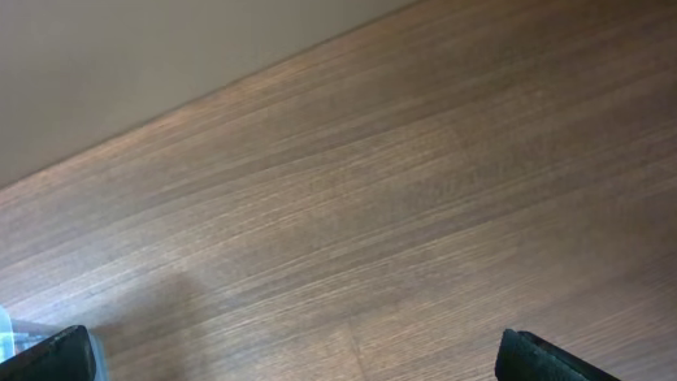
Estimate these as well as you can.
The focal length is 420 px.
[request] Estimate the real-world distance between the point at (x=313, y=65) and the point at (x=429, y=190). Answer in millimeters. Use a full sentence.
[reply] The distance from the point at (x=313, y=65) to the point at (x=429, y=190) is 188 millimeters.
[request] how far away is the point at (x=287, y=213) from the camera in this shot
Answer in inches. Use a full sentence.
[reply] From where the picture was taken, the point at (x=287, y=213) is about 16.5 inches away.
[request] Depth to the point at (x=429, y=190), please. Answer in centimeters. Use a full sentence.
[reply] Looking through the camera, the point at (x=429, y=190) is about 41.5 centimeters away.
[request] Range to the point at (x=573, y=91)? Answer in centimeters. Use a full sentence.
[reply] The point at (x=573, y=91) sits 43.4 centimeters from the camera.
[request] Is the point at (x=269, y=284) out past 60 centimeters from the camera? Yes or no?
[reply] No
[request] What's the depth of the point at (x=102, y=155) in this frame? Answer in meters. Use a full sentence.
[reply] The z-distance from the camera to the point at (x=102, y=155) is 0.459 meters.
